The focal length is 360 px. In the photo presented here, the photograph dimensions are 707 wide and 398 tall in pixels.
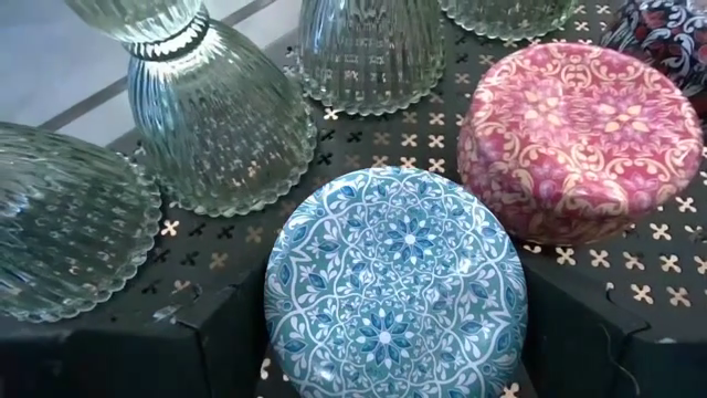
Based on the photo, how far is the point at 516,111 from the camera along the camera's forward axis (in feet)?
0.360

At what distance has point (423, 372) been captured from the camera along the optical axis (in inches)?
2.91

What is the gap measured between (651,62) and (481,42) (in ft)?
0.235

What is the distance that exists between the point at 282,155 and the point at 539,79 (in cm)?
9.3

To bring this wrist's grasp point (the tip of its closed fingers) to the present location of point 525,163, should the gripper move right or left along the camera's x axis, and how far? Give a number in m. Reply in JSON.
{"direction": "right", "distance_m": 0.038}

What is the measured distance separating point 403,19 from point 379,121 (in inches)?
1.62

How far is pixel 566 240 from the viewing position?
0.111m

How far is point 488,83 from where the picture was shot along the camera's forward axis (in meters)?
0.117

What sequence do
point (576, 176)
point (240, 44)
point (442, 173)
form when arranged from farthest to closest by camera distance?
1. point (442, 173)
2. point (240, 44)
3. point (576, 176)

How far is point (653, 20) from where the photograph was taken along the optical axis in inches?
4.79

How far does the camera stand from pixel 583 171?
0.099m

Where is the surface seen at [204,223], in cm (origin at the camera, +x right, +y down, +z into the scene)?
(-6.0, 0.8, 14.2)

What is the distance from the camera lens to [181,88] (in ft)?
0.359

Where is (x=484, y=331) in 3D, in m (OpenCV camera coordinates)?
(0.026, 0.027, 0.074)

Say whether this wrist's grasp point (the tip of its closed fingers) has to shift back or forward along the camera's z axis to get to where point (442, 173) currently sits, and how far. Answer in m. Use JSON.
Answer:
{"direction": "forward", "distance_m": 0.036}

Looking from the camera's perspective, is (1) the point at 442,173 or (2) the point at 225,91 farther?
(1) the point at 442,173

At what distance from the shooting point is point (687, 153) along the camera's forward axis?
0.099 metres

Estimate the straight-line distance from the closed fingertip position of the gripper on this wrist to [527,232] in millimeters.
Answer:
46

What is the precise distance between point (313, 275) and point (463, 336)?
0.113 ft

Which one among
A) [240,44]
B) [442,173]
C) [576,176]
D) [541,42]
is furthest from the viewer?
[541,42]

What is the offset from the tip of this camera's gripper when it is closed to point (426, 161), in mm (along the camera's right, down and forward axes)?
(19, -36, 38)

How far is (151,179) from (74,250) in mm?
39

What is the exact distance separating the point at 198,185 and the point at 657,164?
0.479 feet

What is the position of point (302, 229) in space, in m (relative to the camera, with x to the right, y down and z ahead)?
(-0.013, 0.006, 0.083)

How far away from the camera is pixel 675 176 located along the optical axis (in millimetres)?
96

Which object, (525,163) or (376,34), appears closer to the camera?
(525,163)

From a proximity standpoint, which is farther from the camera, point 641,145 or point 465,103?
point 465,103
